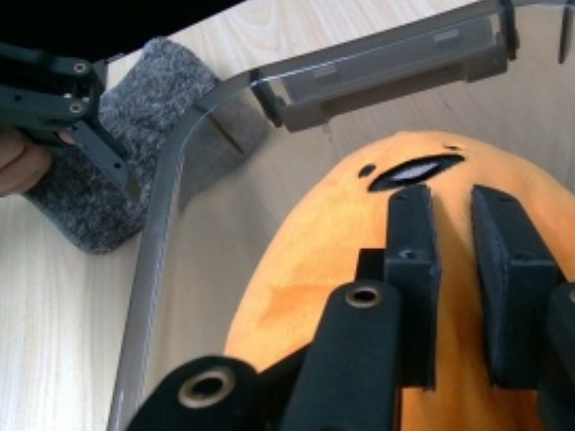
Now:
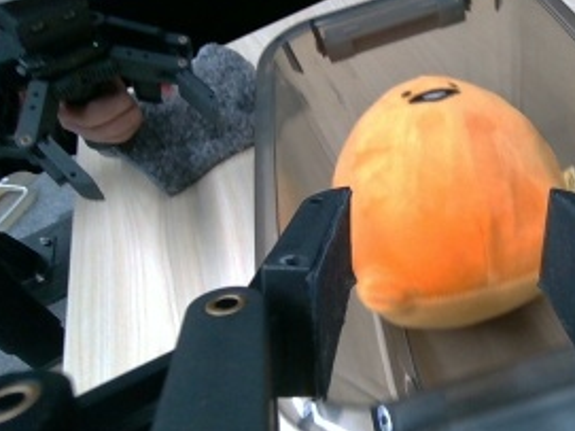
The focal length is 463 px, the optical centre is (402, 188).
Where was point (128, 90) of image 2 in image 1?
[15, 132]
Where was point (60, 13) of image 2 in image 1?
out of view
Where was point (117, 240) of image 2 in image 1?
[31, 314]
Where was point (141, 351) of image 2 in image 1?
out of view
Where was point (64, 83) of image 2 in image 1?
out of view
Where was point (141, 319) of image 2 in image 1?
out of view
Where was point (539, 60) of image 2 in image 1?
out of view
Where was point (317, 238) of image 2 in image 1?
on the gripper
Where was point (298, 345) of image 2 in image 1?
on the gripper
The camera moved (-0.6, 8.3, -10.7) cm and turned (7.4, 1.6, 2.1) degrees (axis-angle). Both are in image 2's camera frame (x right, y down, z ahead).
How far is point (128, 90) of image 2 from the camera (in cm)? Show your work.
Same point in image 1: (15, 132)
Lens distortion: small
With the camera's turn undone = (15, 132) rotated by (-7.4, -1.6, -2.1) degrees = (-6, 206)
Parallax in x = -6 - 128 = -134 px
Pixels from centre = -6 - 402 = -408 px
Depth = (focal length * move right - pixels from centre * move ahead) / parallax = (463 * (-0.6) - (-408) * (-10.7)) / (-134) = (-277.8 - 4365.6) / (-134) = -4643.4 / (-134) = 34.7 cm
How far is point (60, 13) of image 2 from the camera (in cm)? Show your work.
Same point in image 1: out of view, so can't triangulate
Estimated depth: about 28.2 cm
